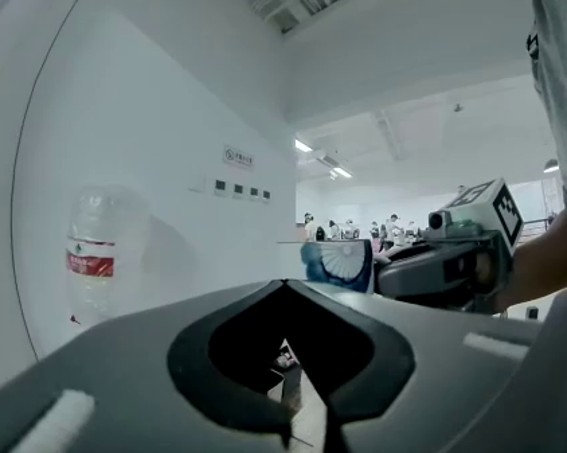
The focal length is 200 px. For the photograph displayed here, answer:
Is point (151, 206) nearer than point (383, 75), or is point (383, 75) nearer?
point (151, 206)

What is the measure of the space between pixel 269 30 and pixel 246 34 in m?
0.60

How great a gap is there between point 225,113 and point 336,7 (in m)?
1.93

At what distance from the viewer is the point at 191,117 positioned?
966 mm

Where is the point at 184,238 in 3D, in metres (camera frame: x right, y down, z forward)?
(-0.489, 0.073, 0.968)

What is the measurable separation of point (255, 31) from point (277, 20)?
736 millimetres

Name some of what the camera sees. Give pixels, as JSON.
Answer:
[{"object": "cup", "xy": [339, 262]}]

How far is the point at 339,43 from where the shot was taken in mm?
1385

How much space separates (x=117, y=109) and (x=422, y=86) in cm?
184.8

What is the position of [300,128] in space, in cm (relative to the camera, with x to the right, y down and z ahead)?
(16.0, -93.2, 177.1)

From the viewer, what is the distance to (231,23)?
1.17 m

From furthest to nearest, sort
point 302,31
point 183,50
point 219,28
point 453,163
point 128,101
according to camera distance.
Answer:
1. point 453,163
2. point 302,31
3. point 219,28
4. point 183,50
5. point 128,101

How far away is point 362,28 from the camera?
1232 mm

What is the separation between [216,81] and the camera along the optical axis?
3.575 feet

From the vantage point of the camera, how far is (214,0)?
979 millimetres

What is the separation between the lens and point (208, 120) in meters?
1.06

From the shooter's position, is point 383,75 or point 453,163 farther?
point 453,163

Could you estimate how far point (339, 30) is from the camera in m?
1.38
